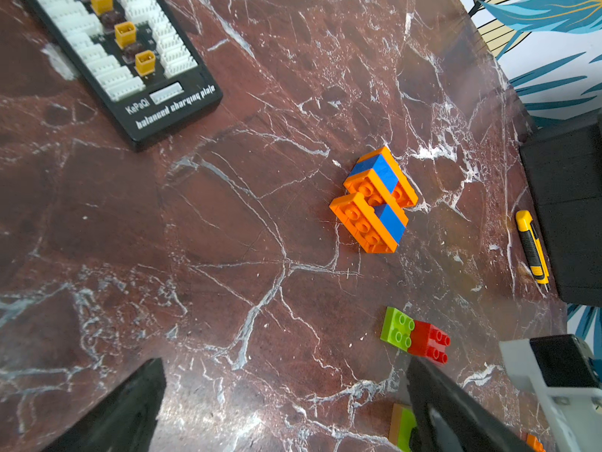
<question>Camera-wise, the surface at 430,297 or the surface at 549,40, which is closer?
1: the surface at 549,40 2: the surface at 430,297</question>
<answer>2</answer>
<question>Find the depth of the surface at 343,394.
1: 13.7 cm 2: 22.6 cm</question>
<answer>2</answer>
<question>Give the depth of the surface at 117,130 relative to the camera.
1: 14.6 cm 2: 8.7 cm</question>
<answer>1</answer>
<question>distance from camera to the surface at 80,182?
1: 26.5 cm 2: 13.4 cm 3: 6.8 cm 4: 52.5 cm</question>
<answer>2</answer>
